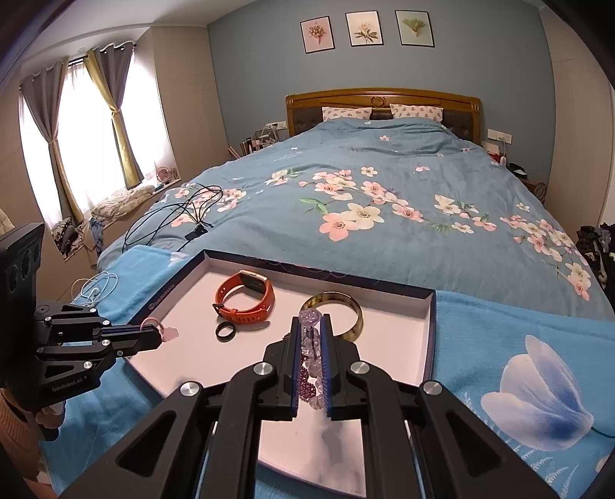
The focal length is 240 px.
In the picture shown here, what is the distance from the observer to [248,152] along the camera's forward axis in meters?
2.21

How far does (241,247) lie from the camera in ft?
1.60

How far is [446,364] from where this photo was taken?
0.17 m

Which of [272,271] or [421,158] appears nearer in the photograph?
[272,271]

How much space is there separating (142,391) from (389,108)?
2.17 meters

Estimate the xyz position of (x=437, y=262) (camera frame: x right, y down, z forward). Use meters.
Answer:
(0.228, -0.006, 0.374)

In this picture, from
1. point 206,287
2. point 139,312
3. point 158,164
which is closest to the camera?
point 139,312

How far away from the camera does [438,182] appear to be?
756 millimetres

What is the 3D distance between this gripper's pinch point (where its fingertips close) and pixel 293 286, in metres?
0.14

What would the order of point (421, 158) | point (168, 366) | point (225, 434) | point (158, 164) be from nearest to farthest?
1. point (225, 434)
2. point (168, 366)
3. point (421, 158)
4. point (158, 164)

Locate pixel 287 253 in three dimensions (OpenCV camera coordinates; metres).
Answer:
(-0.041, -0.025, 0.458)

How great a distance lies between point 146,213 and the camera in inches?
34.13

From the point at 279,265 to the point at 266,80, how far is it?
8.439ft

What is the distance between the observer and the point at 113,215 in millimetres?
1508

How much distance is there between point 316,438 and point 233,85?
3.04m

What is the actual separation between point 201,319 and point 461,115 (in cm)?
216.7

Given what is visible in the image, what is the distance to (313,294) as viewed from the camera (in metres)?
0.26

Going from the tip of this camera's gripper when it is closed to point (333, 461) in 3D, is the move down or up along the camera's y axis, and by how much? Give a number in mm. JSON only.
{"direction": "down", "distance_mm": 103}

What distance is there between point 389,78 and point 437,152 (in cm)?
97.3

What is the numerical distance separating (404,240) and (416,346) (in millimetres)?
285

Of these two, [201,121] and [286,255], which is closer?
[286,255]

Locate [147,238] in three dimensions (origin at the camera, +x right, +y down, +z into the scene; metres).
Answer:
(-0.575, -0.097, 0.694)

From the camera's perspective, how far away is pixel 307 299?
0.25 metres

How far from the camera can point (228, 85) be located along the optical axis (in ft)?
6.71

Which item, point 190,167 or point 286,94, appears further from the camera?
point 190,167

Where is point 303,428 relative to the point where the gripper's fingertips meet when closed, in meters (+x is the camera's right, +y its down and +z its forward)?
(-0.005, 0.087, 0.020)

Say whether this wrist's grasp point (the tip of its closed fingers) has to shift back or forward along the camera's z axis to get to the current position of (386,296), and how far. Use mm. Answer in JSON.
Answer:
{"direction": "forward", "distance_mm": 98}
